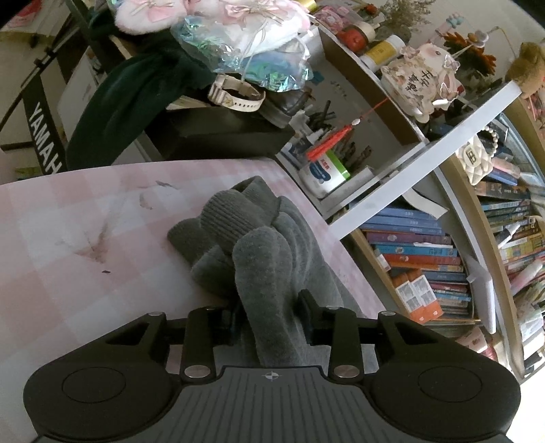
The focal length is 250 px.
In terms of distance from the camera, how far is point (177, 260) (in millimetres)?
150

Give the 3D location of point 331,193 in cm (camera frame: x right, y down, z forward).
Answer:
(13.9, -9.8, 58.5)

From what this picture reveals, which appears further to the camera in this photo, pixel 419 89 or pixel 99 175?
pixel 419 89

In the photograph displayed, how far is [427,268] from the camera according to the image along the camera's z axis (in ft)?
1.852

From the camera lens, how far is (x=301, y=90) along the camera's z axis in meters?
0.379

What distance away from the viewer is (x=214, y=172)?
0.261m

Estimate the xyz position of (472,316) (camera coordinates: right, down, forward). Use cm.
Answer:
(58.8, 24.0, 54.8)

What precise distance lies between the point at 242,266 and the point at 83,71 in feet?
3.797

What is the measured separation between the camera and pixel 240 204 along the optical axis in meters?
0.134

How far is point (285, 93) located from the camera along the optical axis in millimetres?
379

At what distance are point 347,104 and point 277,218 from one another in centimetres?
72.4

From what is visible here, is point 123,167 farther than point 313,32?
No

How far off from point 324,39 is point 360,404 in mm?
733

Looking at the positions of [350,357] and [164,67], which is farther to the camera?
[164,67]

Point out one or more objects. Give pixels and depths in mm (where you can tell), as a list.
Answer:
- bookshelf [427, 180]
- grey garment [258, 245]: 110 mm

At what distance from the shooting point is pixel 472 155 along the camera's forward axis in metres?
0.409

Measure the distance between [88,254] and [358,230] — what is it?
0.563 metres

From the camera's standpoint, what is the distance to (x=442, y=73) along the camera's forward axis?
0.358 metres
